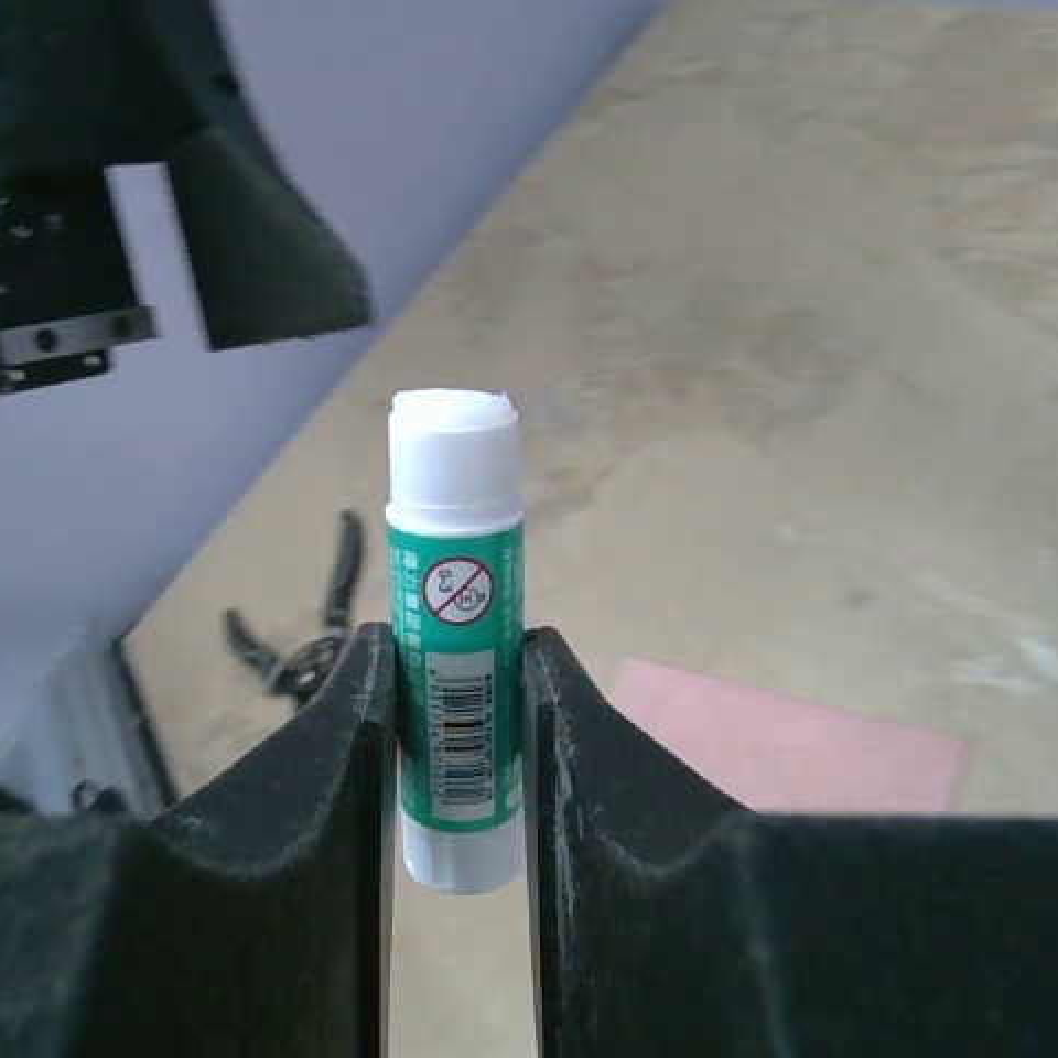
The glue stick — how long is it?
Looks like 3.0 inches.
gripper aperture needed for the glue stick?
About 0.7 inches, judging by the image.
